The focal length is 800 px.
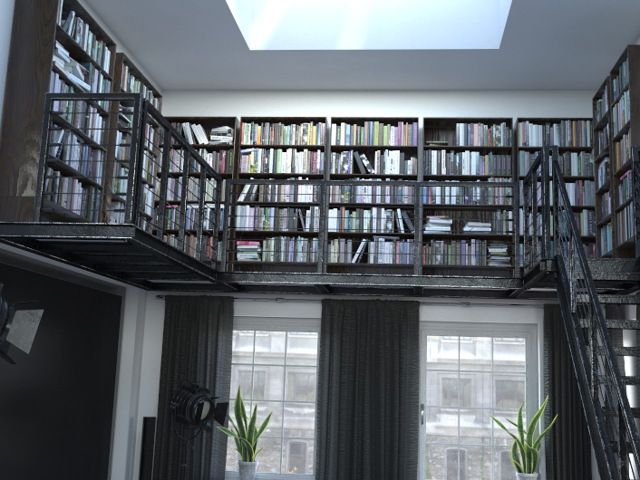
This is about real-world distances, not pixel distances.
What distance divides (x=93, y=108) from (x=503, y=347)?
4359mm

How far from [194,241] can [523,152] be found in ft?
10.7

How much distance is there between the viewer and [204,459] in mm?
7613

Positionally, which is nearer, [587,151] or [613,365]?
[613,365]

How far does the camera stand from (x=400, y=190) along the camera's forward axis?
7677 mm

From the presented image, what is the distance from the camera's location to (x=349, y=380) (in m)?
7.61

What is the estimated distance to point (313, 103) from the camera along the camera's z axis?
819cm

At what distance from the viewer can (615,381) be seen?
12.9ft

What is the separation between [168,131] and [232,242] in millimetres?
2425

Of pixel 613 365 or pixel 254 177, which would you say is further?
pixel 254 177

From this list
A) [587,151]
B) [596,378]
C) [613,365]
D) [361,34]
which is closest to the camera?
[613,365]

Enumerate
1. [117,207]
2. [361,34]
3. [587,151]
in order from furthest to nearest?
[587,151], [361,34], [117,207]

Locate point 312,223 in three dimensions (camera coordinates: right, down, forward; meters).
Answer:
(-0.07, -0.16, 7.72)

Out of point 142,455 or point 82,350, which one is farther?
point 142,455

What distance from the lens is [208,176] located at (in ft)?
26.3

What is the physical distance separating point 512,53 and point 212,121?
302 cm

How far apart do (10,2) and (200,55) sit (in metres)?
2.38

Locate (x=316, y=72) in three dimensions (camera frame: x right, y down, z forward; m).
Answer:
(-0.03, -1.62, 7.71)

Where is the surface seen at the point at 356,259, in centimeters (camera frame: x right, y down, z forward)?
(35, 18, 765)

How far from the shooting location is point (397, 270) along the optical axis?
25.6 ft

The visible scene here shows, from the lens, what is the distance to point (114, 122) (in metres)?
6.35

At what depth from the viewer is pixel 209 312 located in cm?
785

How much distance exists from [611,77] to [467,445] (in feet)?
11.8
